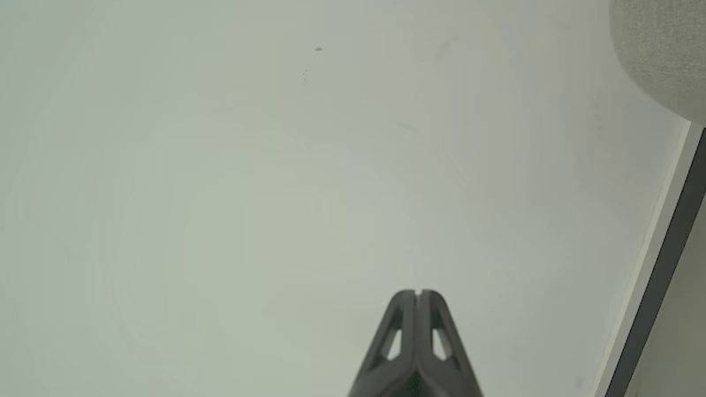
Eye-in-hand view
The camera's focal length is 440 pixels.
Quick one: depth of the surface at (525,327)? Write numbers in words.
Answer: Six hundred eighty-four millimetres
Please estimate how far the surface at (525,327) lies from the surface at (179,1). Write numbers in words.
Answer: Six hundred eighty-three millimetres
What's the range from the camera to the surface at (502,189)? Write numbers in words.
Answer: Six hundred twenty-eight millimetres
What's the distance from my viewpoint to the surface at (599,20)? Write numbers in words.
Answer: Five hundred fifty-four millimetres
